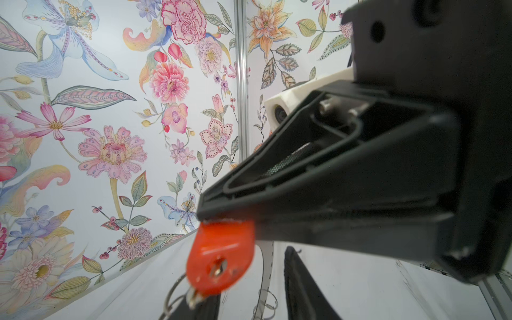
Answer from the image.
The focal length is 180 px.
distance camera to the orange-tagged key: 0.056 m
